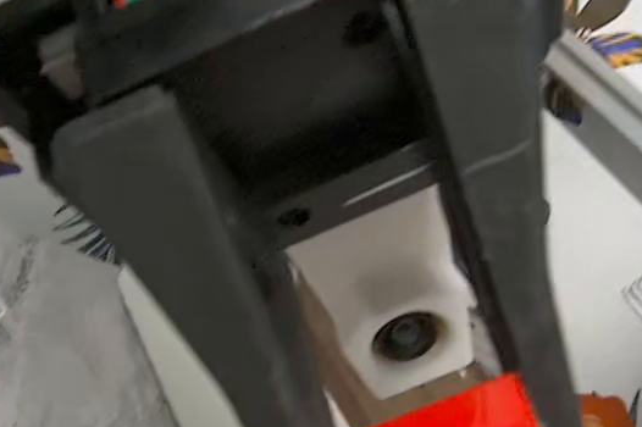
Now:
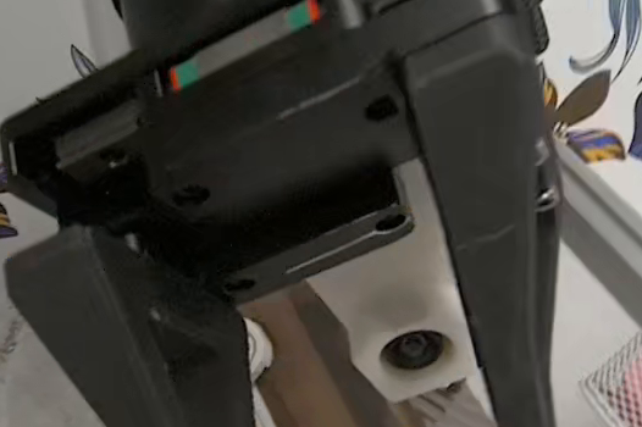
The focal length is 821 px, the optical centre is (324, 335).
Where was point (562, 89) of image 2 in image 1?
out of view
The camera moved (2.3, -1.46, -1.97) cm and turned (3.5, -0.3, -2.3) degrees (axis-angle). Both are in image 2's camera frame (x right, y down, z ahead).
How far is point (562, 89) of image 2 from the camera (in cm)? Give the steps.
Same point in image 1: out of view, so can't triangulate
Depth by eye ≈ 71.8 cm
